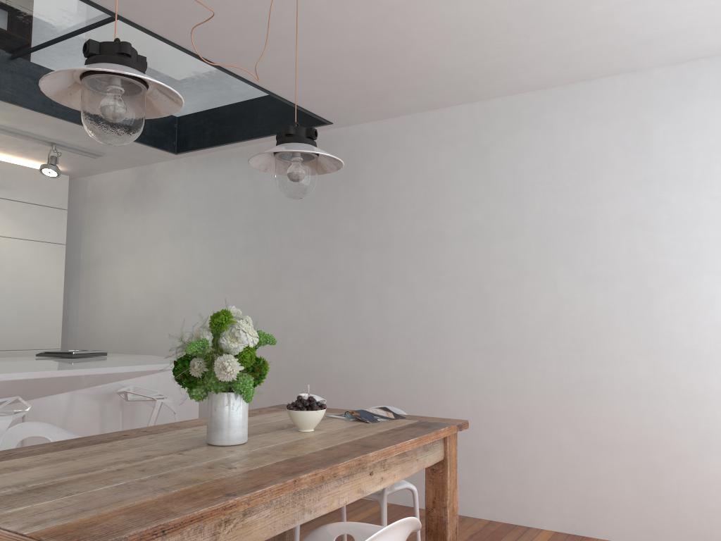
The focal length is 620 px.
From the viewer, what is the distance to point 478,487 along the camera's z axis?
367cm

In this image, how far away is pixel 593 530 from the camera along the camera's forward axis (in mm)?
3328

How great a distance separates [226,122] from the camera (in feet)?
15.7

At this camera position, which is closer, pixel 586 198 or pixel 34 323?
pixel 586 198

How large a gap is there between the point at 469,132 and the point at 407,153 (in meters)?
0.44

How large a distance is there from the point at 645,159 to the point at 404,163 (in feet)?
4.77

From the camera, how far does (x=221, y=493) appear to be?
1415 mm

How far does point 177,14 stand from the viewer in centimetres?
281

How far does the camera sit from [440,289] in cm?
390

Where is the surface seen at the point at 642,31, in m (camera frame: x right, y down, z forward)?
(1.33, -1.13, 2.94)

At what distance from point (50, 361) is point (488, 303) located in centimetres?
265

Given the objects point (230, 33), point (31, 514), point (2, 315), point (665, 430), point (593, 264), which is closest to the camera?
point (31, 514)

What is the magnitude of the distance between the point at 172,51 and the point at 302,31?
1299mm

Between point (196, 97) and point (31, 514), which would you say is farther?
point (196, 97)

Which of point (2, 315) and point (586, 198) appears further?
point (2, 315)

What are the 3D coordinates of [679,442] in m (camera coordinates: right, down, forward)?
(1.61, 0.87, 3.15)

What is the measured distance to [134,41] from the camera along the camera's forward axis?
3733mm

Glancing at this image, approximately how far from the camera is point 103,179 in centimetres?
573

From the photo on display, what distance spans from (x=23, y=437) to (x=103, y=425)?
1120 mm

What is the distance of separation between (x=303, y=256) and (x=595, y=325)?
2.03 meters

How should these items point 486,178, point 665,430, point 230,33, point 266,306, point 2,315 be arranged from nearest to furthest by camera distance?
1. point 230,33
2. point 665,430
3. point 486,178
4. point 266,306
5. point 2,315

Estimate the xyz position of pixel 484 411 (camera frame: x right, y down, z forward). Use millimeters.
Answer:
(730, 834, 3689)

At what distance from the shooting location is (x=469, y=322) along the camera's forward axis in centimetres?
378
